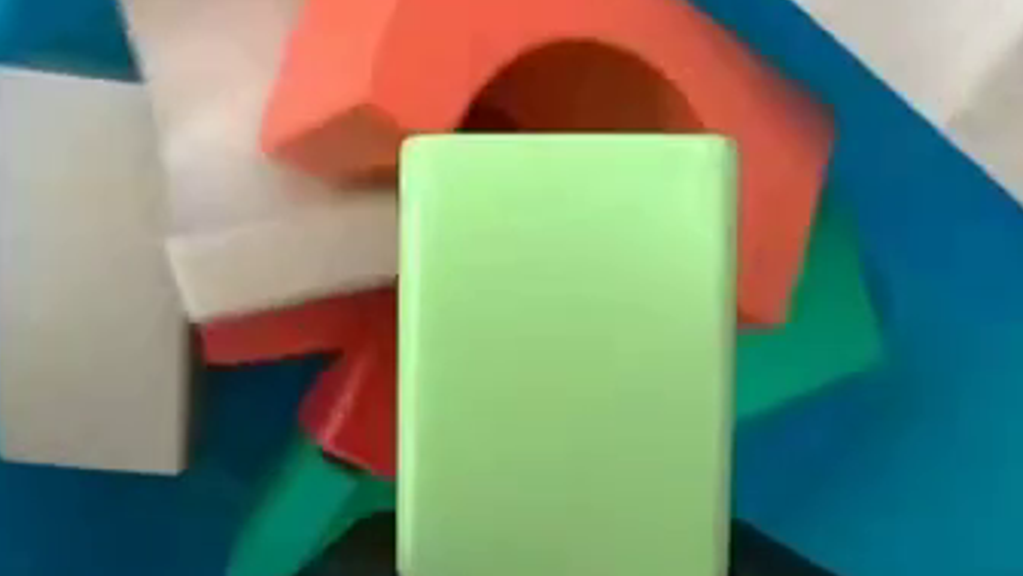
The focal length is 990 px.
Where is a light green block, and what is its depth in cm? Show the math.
Pixel: (564, 230)
Opposite edges: (403, 472), (726, 477)
Span in the image = sqrt((726 - 403)^2 + (477 - 472)^2) = 323 px
Physical span: about 2.8 cm
Depth = focal length * physical span / span in the image = 990 * 2.8 / 323 = 8.6 cm
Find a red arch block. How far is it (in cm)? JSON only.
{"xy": [485, 19], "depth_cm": 9.5}
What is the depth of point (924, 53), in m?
0.171
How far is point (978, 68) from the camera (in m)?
0.173
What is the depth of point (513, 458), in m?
0.085
